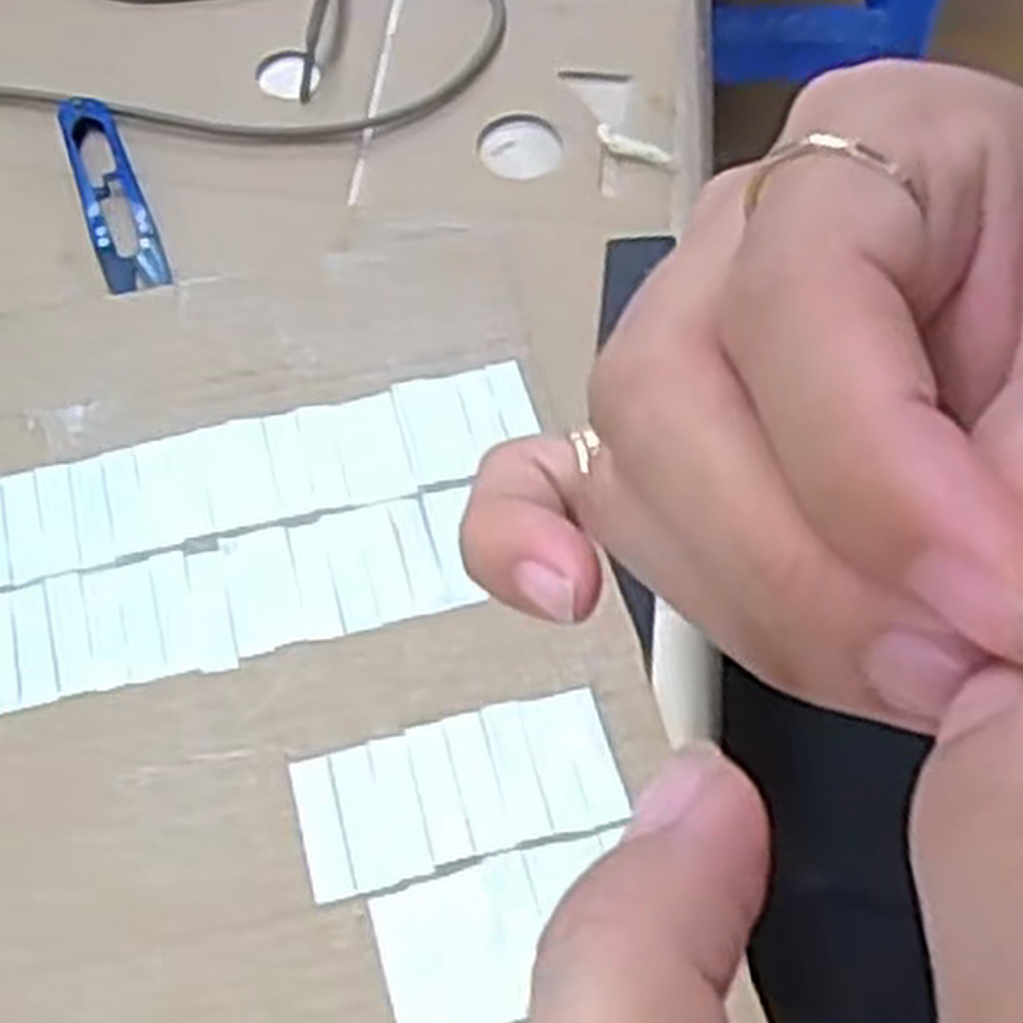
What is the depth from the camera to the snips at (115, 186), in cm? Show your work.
Edges: (74, 99), (142, 291)
Physical span across the view ≈ 7.3 cm
Span in the image = √((142 − 74)² + (291 − 99)²) = 204 px
Focal length ≈ 1330 px
Distance = focal length × physical span ÷ span in the image = 1330 × 7.3 ÷ 204 = 47.6 cm
